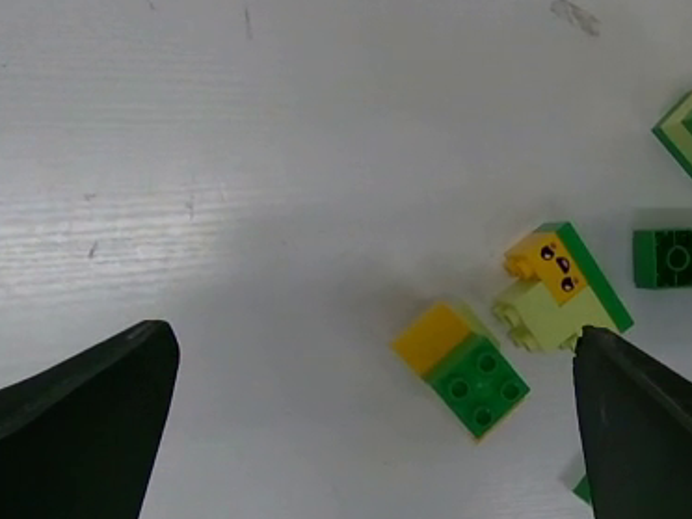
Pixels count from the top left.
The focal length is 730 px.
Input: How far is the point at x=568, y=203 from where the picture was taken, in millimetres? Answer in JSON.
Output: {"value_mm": 388}
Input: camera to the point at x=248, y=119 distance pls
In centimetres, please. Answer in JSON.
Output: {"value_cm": 36.4}
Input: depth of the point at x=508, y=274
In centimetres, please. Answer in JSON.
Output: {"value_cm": 38.3}
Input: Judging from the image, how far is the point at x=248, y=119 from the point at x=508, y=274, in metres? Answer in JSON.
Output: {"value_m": 0.155}
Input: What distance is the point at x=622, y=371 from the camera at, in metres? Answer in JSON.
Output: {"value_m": 0.115}
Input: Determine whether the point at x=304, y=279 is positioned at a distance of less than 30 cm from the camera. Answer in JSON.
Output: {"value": false}
